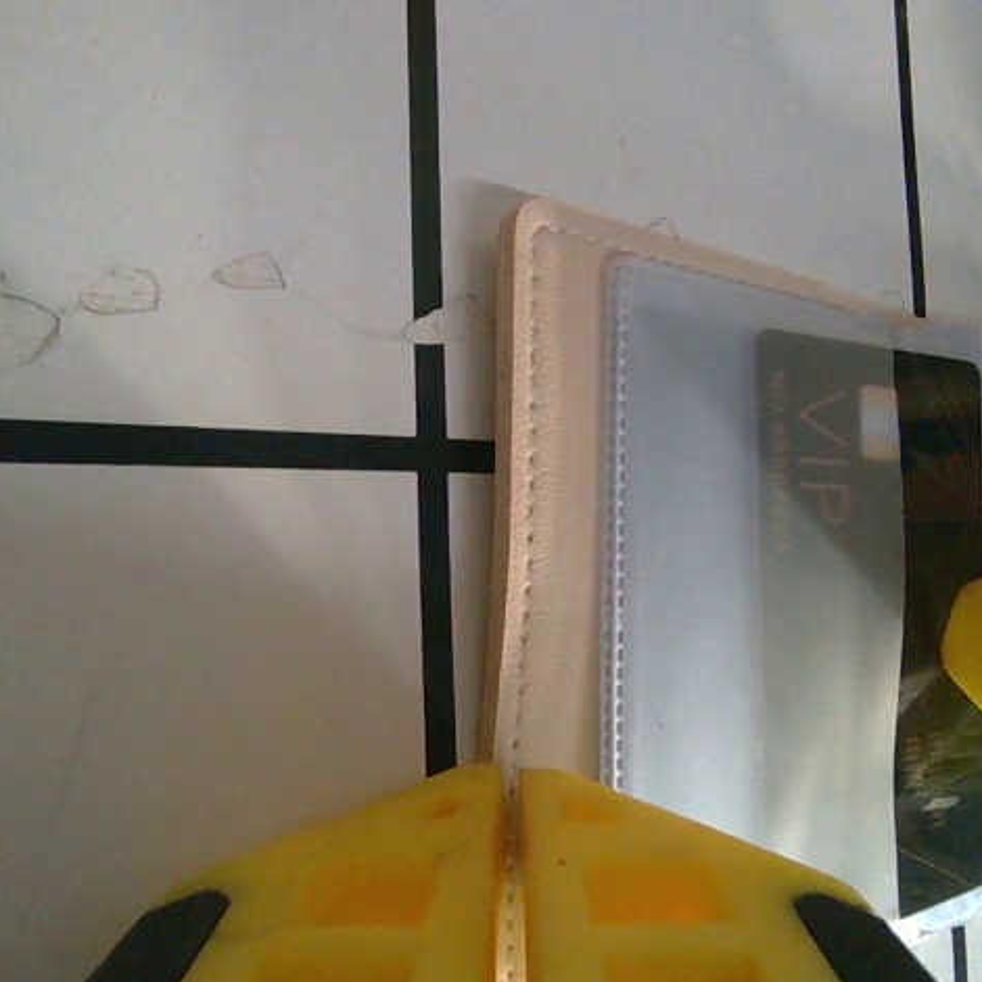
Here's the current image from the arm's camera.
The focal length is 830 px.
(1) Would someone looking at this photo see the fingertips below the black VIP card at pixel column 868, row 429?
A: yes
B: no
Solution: A
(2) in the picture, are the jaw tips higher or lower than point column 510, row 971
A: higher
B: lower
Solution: A
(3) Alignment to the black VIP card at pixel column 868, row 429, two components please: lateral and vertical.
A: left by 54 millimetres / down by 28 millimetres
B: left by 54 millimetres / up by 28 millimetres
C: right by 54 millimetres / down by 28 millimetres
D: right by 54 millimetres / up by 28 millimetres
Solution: D
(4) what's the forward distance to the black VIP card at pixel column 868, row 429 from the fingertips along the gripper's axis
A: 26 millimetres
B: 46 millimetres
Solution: B
